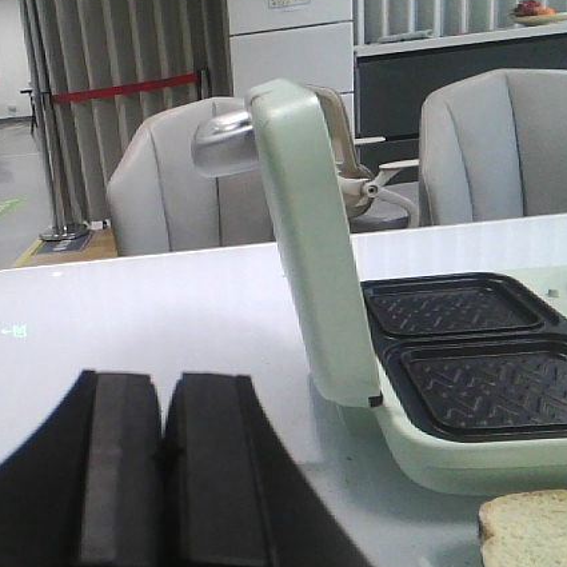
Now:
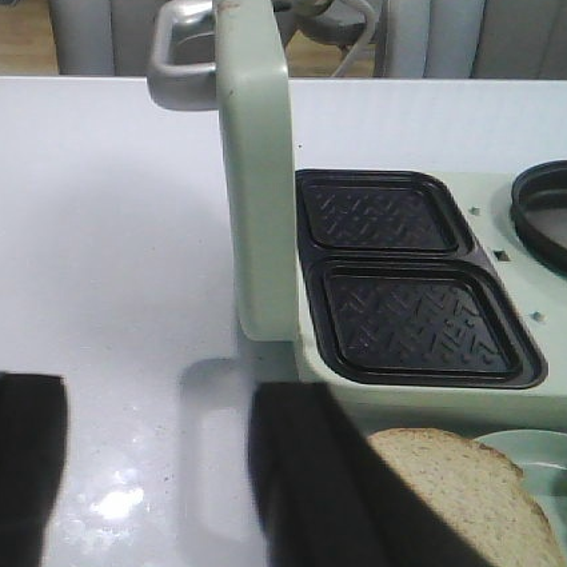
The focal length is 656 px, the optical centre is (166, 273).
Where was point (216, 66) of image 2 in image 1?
[253, 118]
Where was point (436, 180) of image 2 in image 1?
[504, 276]
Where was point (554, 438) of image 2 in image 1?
out of view
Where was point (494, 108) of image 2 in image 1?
[552, 235]
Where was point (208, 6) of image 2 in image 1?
[244, 115]
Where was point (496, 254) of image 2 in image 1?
out of view
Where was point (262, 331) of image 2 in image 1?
[336, 381]
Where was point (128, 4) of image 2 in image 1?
[182, 213]
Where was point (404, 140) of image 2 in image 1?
[465, 267]
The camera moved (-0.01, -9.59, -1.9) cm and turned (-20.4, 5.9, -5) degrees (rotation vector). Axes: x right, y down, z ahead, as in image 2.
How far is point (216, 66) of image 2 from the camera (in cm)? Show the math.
In image 1: (253, 118)
Lens distortion: small
With the camera's turn undone = (253, 118) rotated by (20.4, -5.9, 5) degrees = (220, -154)
Shift in y = -154 - 66 = -220 px
Pixels from centre = -154 - 273 = -427 px
Depth = (focal length * move down - pixels from centre * move ahead) / shift = (656 * (-9.59) - (-427) * (-1.9)) / (-220) = (-6291.04 - 811.3) / (-220) = -7102.34 / (-220) = 32.3 cm
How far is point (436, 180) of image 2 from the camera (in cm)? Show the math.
In image 1: (504, 276)
Lens distortion: small
With the camera's turn undone = (504, 276) rotated by (20.4, -5.9, 5) degrees = (447, 66)
Shift in y = 66 - 180 = -114 px
Pixels from centre = 66 - 273 = -207 px
Depth = (focal length * move down - pixels from centre * move ahead) / shift = (656 * (-9.59) - (-207) * (-1.9)) / (-114) = (-6291.04 - 393.3) / (-114) = -6684.34 / (-114) = 58.6 cm
